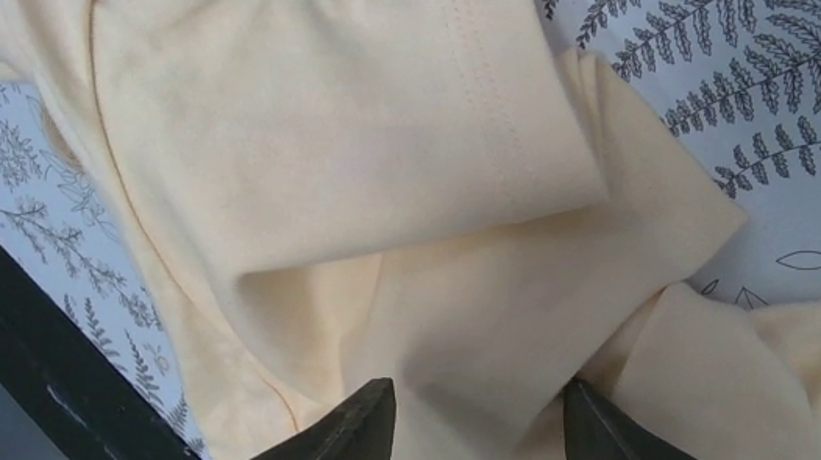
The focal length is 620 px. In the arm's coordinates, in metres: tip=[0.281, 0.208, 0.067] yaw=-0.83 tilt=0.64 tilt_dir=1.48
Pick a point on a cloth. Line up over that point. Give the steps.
Cloth: pixel (473, 236)
Where the gripper would land: (491, 378)
Gap right in the picture ≈ -0.009 m
Gap up in the picture ≈ 0.034 m
Picture right, in the arm's axes = (cos(yaw), sin(yaw)) = (cos(-0.83), sin(-0.83)) = (0.675, -0.738)
Picture up, in the arm's axes = (-sin(yaw), cos(yaw)) = (0.738, 0.675)
Move = gap right × picture right + gap up × picture up = -0.009 × (0.675, -0.738) + 0.034 × (0.738, 0.675) = (0.019, 0.030) m
New position = tip + move = (0.281, 0.208) + (0.019, 0.030) = (0.300, 0.238) m
Distance to move = √(0.019² + 0.030²) = 0.036 m
Lined up to begin with (within 0.02 m)? 0.036 ≥ 0.02, so no
